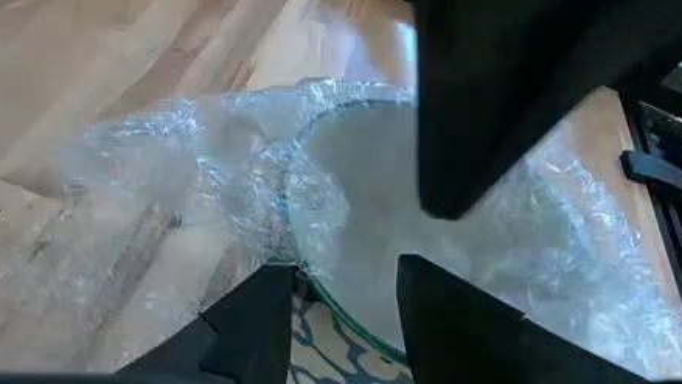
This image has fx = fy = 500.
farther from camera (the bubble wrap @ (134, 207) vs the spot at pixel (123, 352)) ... bubble wrap @ (134, 207)
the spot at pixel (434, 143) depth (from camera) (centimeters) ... 12.8
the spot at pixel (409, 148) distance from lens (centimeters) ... 14.4
